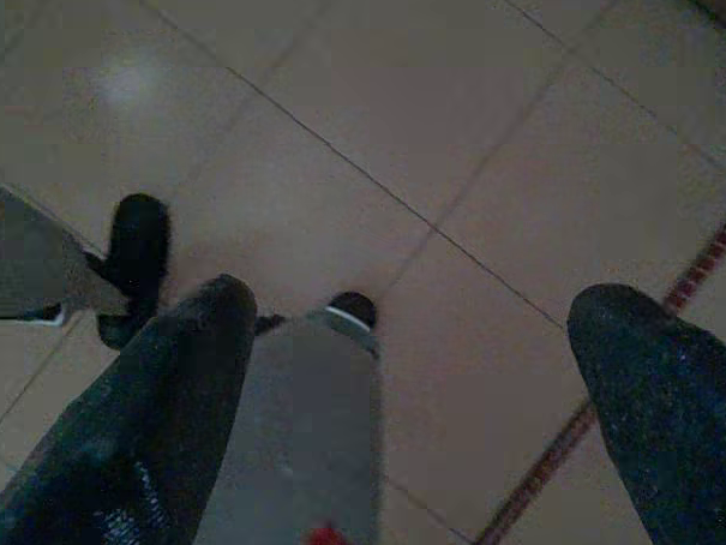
**Less than 0.33 metres from the camera: is that where the surface at (207, 77) is? Yes or no?**
no

**So how far away from us is the surface at (581, 269) in this picture in metres? Tell me briefly.**
Maybe 0.613 metres.

**distance from camera to the surface at (391, 281) in metres? Answer in a sentence.**
That's 0.623 metres.

